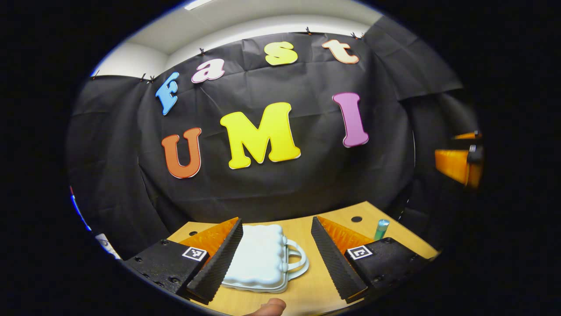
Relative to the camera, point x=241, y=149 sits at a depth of 62 cm.
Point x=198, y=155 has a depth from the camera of 63 cm.
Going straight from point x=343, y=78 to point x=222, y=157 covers 78 cm.
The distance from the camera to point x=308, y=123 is 60 cm.
